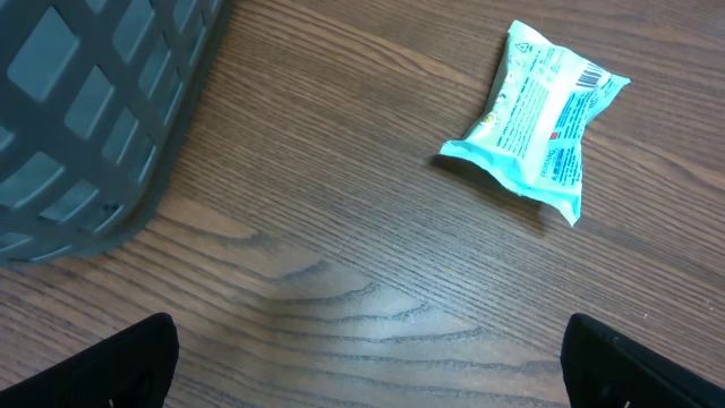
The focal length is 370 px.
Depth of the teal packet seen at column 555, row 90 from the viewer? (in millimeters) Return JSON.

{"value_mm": 229}

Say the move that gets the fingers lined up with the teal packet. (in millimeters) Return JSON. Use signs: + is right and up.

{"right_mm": 120, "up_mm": 36}

